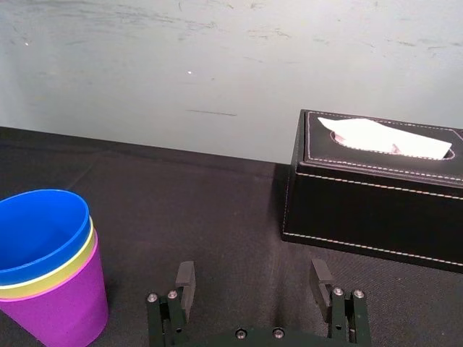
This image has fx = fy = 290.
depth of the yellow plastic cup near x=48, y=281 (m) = 0.145
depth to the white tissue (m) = 0.275
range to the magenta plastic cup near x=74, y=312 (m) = 0.171
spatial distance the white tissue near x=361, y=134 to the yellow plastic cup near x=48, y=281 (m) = 0.272
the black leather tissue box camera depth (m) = 0.245
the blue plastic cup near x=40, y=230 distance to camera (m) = 0.191
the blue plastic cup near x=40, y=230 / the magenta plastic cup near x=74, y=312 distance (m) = 0.060
